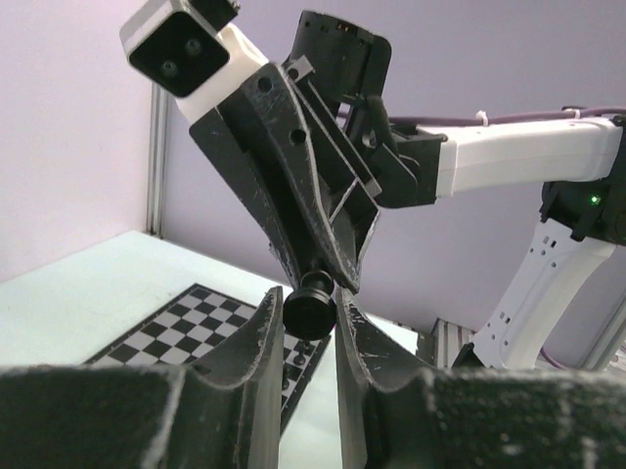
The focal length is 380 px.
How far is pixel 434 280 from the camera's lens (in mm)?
813

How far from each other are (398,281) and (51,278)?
67.5 centimetres

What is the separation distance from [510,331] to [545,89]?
17.04 inches

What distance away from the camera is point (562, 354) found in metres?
0.768

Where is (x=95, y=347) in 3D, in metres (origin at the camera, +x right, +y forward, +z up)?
(-0.326, 0.559, -0.162)

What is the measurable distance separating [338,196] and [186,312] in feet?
1.735

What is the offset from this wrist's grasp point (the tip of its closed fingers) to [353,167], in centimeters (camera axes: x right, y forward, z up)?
(2.4, 8.3, 6.0)

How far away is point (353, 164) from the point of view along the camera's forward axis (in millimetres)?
231

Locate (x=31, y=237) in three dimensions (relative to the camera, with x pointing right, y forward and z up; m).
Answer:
(-0.506, 0.672, -0.001)

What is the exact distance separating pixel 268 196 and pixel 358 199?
0.058 m

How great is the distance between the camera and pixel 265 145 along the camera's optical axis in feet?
0.646

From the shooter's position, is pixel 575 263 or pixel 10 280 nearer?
pixel 575 263

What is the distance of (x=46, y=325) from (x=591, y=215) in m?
0.731

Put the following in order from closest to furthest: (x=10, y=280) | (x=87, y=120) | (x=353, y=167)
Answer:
(x=353, y=167)
(x=10, y=280)
(x=87, y=120)

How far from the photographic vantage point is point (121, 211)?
86.9cm

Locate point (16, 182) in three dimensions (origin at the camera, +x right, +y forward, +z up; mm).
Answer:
(-487, 614, 90)

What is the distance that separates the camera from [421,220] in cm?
77.8

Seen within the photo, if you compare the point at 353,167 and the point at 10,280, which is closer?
the point at 353,167

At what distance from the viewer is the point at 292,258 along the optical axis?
0.165m

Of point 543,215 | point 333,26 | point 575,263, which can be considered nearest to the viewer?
point 333,26

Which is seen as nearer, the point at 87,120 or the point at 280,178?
the point at 280,178

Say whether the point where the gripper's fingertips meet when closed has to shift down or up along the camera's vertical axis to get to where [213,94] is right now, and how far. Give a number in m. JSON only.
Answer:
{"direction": "up", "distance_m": 0.101}

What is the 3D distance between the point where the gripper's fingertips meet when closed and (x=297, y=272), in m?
0.014

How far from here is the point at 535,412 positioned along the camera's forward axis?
3.1 centimetres

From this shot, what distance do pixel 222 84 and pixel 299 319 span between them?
0.169 meters

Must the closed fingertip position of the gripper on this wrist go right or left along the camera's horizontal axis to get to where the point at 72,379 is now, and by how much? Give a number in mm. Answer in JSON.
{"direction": "left", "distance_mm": 20}

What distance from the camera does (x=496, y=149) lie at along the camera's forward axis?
0.325m
